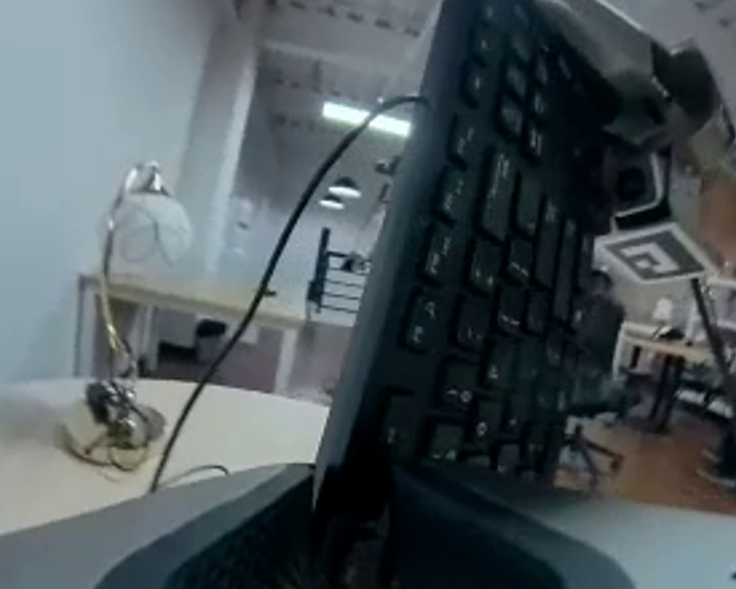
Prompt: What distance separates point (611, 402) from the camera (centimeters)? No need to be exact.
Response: 218 centimeters

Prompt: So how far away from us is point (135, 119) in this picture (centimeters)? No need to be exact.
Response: 167 centimeters

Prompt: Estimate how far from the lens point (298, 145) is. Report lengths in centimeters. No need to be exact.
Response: 520 centimeters

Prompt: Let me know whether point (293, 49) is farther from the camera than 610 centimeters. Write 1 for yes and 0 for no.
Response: 0

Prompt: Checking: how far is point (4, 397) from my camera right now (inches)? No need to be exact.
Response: 20 inches

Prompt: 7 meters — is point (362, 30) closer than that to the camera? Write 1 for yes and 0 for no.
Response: 1

